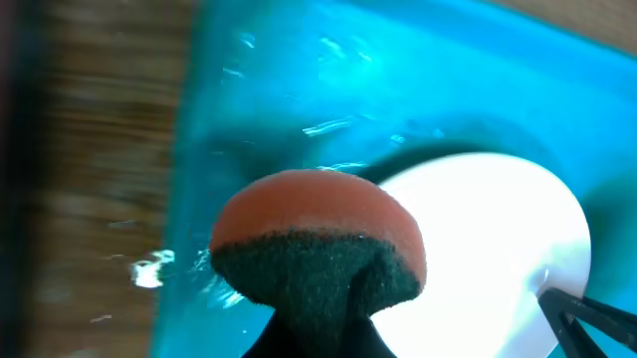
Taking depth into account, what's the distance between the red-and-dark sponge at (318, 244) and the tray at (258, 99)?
3.8 inches.
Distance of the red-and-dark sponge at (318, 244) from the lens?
2.7 inches.
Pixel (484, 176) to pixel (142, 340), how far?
8.1 inches.
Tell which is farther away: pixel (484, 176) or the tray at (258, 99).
Pixel (484, 176).
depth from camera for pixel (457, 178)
6.8 inches.
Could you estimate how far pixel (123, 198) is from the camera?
5.9 inches.
